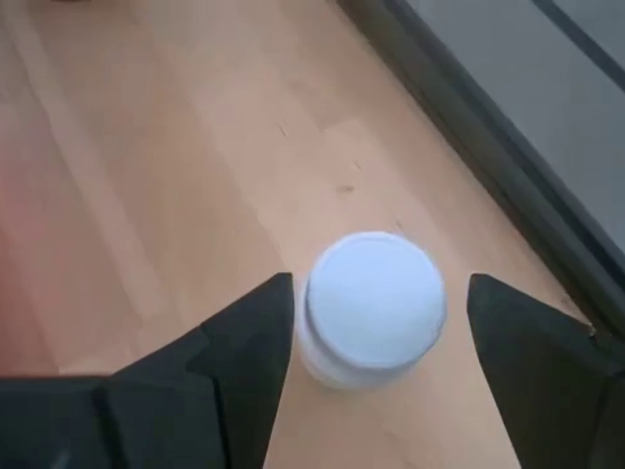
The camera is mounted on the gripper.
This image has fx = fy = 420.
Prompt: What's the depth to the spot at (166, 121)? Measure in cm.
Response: I'd say 20.2 cm.

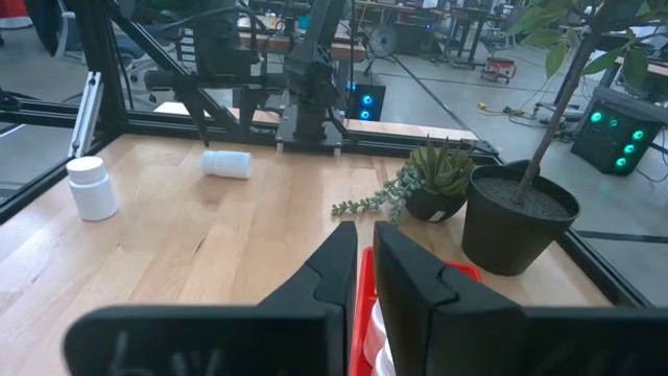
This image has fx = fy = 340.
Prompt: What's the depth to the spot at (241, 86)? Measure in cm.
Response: I'd say 45.4 cm.

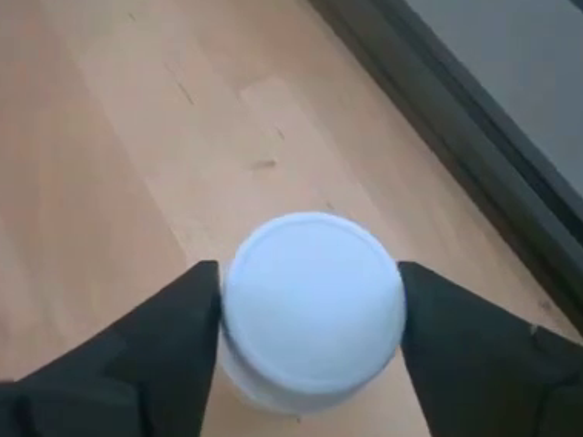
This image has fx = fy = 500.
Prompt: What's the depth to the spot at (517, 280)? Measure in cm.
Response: I'd say 17.6 cm.

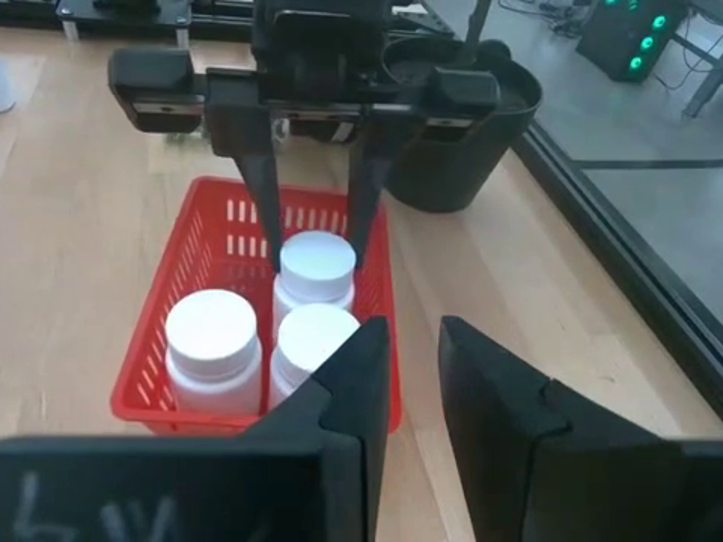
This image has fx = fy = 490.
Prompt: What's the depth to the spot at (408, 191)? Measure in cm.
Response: I'd say 38.2 cm.

